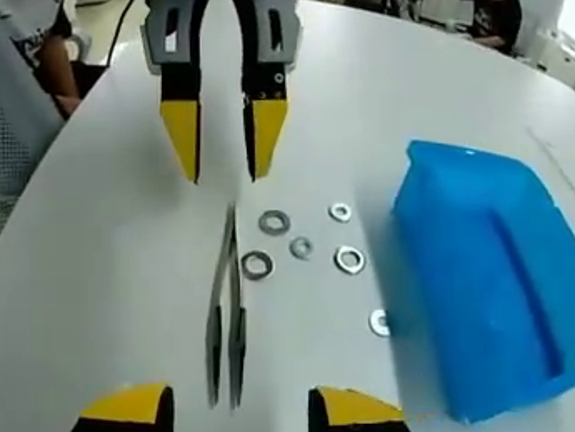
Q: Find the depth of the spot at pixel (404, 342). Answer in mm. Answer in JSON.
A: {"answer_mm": 176}
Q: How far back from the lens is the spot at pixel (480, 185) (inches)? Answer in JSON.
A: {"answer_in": 9.6}
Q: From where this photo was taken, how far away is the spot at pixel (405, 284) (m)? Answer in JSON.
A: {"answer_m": 0.204}
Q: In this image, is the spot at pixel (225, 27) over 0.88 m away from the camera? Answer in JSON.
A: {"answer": false}
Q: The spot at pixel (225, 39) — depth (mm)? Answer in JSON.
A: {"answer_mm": 442}
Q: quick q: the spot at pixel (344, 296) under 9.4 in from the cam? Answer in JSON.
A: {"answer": true}
